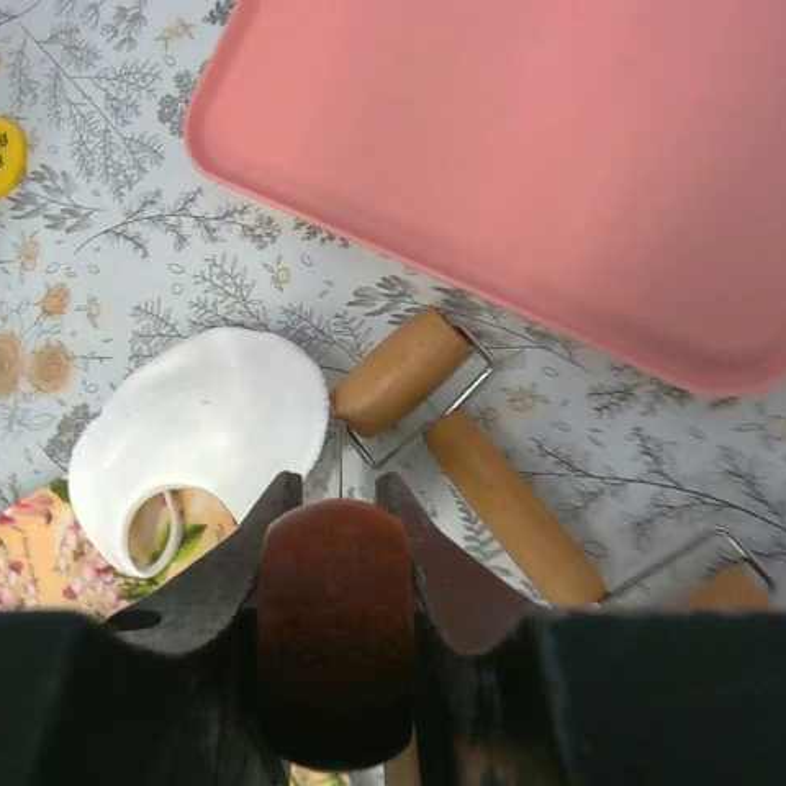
Longest side of the wooden rolling pin at (415,359) — how long? Report lengths in centimetres.
Answer:
5.9 cm
Work out how far the wooden rolling pin at (415,359) is from the tray at (632,162). Report lengths in centimetres.
Answer:
12.1 cm
What's the wooden rolling pin at (415,359)'s width? Report lengths in centimetres.
Answer:
3.0 cm
I'd like the distance from the camera to the wooden rolling pin at (415,359). Report lengths in centimetres.
Answer:
29.4 cm
